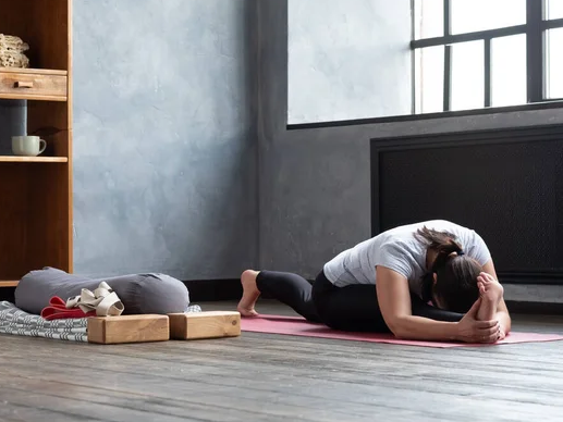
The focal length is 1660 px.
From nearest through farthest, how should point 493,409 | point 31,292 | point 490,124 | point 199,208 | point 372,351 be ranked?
point 493,409
point 372,351
point 31,292
point 490,124
point 199,208

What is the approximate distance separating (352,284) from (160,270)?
3.21 m

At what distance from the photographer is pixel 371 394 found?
11.7 ft

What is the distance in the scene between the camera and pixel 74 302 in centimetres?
582

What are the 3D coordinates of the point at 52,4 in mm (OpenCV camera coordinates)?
(-1104, -997, 8019)

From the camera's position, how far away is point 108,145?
8.74 meters

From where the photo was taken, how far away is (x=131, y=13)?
350 inches

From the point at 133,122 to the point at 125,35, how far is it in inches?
18.3

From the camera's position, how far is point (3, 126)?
824 cm

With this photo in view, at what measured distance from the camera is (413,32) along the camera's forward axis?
970 centimetres

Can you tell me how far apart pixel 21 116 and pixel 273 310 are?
5.22 ft

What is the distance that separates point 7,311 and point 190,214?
285cm

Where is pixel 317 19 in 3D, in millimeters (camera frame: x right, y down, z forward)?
(206, -1102, 9523)

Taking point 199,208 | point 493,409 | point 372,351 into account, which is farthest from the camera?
point 199,208

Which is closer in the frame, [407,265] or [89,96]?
[407,265]

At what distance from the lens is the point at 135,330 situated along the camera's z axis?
5403 millimetres

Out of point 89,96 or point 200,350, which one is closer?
point 200,350

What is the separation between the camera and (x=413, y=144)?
8.34 m

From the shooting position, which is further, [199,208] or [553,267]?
[199,208]

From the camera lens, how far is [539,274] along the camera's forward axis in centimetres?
754

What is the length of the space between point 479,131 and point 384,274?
2775 mm

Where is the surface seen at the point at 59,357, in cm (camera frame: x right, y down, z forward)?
(-64, 42, 475)

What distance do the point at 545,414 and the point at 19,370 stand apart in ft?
5.28
